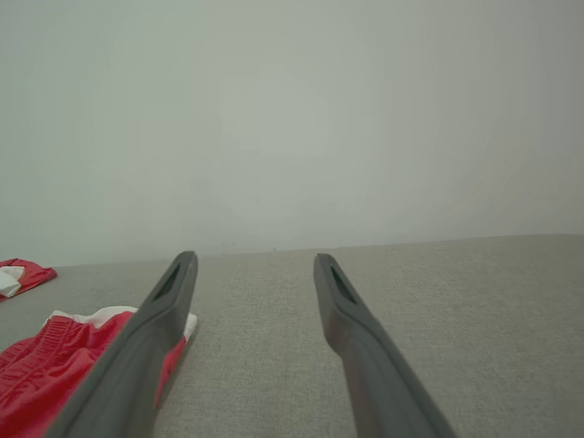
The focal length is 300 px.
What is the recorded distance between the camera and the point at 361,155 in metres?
0.56

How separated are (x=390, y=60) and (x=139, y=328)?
54.7 centimetres

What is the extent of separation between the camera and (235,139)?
22.09 inches

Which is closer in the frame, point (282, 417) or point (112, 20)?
point (282, 417)

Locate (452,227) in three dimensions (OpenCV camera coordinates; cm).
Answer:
(30.2, 1.6, 59.8)

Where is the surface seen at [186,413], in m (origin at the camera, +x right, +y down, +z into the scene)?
(-0.075, 0.139, 0.204)

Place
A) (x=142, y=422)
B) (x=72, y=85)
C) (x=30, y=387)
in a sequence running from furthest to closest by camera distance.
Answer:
(x=72, y=85), (x=30, y=387), (x=142, y=422)

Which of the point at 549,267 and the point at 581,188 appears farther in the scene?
the point at 581,188

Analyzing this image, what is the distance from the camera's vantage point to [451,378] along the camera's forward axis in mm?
218

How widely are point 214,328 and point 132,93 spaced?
0.49 metres

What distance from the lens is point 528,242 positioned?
40.8 centimetres

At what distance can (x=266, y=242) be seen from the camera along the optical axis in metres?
0.64

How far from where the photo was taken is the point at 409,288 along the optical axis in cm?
31.8

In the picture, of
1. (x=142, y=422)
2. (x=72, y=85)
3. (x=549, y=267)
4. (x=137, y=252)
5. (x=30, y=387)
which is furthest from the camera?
(x=137, y=252)

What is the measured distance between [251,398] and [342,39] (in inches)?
20.18

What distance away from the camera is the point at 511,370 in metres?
0.22

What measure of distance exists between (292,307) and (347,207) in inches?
13.17

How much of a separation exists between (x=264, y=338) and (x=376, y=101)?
431 mm

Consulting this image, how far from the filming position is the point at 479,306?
284mm

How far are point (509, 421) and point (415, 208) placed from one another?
435 millimetres

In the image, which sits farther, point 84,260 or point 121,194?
point 84,260

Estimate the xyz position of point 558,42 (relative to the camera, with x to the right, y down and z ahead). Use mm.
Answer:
(401, -266, 471)

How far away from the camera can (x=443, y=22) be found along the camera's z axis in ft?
1.55
